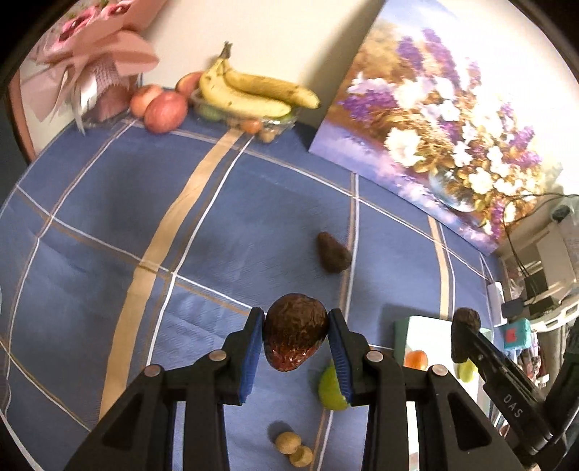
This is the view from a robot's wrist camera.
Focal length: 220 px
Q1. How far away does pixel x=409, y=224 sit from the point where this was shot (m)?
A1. 0.363

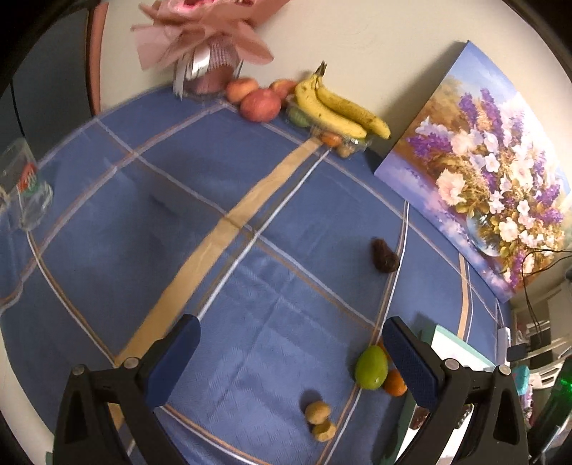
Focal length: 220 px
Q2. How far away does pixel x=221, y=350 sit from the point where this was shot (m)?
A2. 0.185

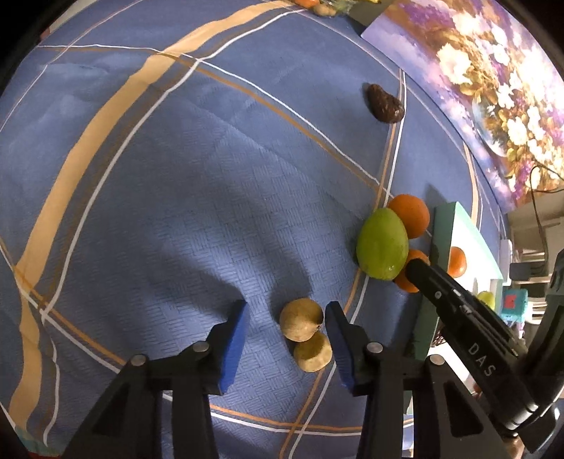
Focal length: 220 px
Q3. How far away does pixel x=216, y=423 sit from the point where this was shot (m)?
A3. 0.103

